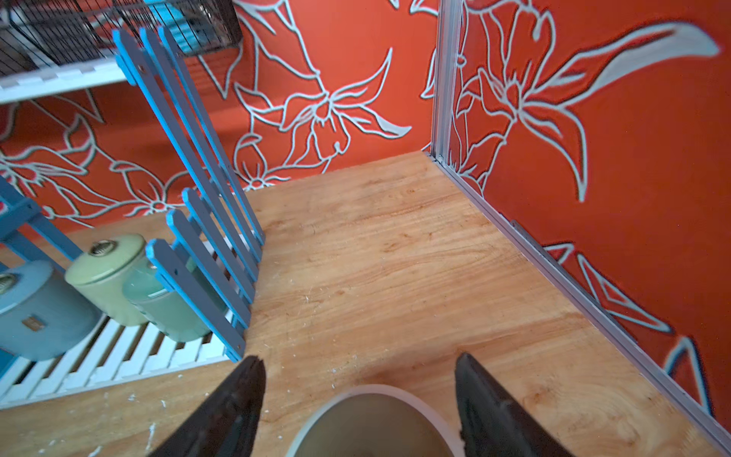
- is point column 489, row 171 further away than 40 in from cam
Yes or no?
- No.
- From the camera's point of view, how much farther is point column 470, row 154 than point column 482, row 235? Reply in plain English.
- From the camera, point column 470, row 154 is more distant than point column 482, row 235 by 6.2 in.
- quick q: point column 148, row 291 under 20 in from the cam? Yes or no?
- Yes.
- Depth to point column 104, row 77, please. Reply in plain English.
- The camera is separated from point column 104, row 77 by 8.7 in.
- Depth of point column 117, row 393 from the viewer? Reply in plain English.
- In camera coordinates, point column 117, row 393 has a depth of 11.4 in.
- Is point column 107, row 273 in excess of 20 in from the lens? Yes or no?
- No.
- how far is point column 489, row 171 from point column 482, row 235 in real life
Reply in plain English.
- Point column 489, row 171 lies at a distance from point column 482, row 235 of about 6.6 in.
